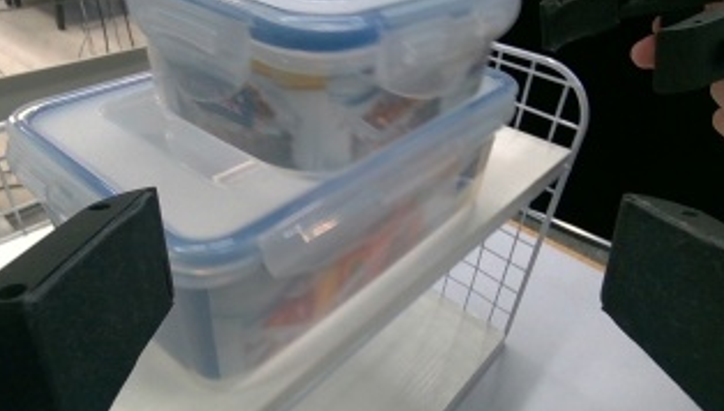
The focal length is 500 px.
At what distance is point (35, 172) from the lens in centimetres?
17.3

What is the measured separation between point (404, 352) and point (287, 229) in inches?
12.01

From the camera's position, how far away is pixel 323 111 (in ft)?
0.49

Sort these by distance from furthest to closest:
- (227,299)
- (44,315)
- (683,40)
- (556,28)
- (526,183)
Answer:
(526,183)
(556,28)
(683,40)
(227,299)
(44,315)

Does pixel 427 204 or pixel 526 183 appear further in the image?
pixel 526 183

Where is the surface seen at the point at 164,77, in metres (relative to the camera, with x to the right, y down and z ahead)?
(-0.073, -0.047, 0.186)

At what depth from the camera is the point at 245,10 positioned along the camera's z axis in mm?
141

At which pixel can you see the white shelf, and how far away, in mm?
(349, 331), 197 mm

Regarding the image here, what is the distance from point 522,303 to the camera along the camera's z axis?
50.3 cm

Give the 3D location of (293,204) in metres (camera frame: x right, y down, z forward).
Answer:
(-0.021, 0.000, 0.152)

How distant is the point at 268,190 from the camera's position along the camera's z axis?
0.513 ft

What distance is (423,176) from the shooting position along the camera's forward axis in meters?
0.20

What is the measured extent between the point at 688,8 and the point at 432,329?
0.30 meters

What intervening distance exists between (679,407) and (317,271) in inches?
15.79

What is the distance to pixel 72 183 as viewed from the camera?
15.7 centimetres

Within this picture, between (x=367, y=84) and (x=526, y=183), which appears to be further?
(x=526, y=183)

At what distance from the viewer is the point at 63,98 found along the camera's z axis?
0.19m

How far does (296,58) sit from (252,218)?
0.05 m
